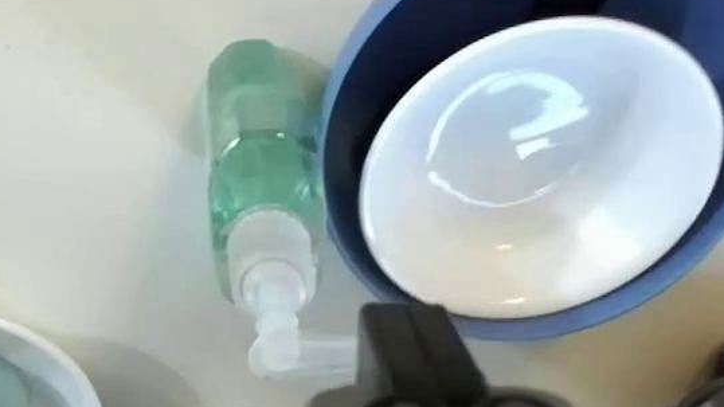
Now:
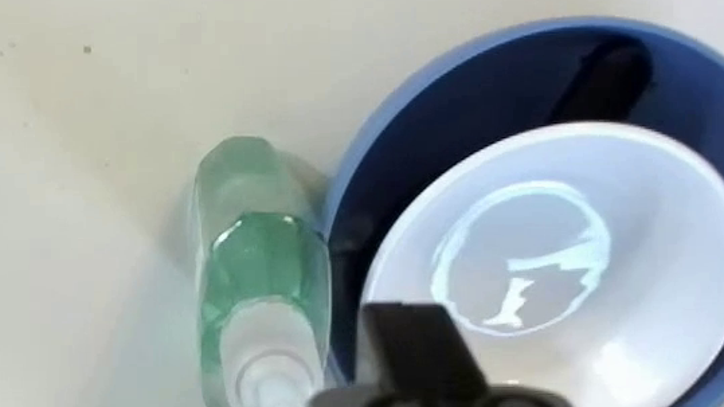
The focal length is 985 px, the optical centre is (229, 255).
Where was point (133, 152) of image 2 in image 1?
[149, 59]
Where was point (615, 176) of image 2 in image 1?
[595, 62]
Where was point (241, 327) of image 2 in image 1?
[243, 233]
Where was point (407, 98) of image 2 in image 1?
[389, 8]
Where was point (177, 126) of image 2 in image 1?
[187, 32]
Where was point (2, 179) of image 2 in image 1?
[32, 91]
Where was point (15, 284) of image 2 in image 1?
[55, 183]
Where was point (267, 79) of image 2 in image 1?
out of view
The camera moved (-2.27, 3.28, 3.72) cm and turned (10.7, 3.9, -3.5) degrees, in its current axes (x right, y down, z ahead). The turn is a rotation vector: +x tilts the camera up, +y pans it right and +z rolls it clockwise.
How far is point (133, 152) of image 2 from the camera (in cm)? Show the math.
Match in image 1: (149, 59)
Lens distortion: small
With the camera's turn undone = (149, 59) rotated by (-10.7, -3.9, 3.5) degrees = (90, 238)
Shift in y = 238 − 152 = 86 px
Pixels from centre = 238 − 255 = -17 px
Depth = (focal length × move down − pixels from centre × move ahead) / shift = (985 × 3.28 − (-17) × 3.72) / 86 = (3230.8 − (-63.24)) / 86 = 3294.04 / 86 = 38.3 cm
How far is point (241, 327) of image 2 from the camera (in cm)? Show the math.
Match in image 1: (243, 233)
Lens distortion: small
With the camera's turn undone = (243, 233) rotated by (-10.7, -3.9, 3.5) degrees = (171, 417)
Shift in y = 417 − 327 = 90 px
Pixels from centre = 417 − 255 = 162 px
Depth = (focal length × move down − pixels from centre × move ahead) / shift = (985 × 3.28 − 162 × 3.72) / 90 = (3230.8 − 602.64) / 90 = 2628.16 / 90 = 29.2 cm
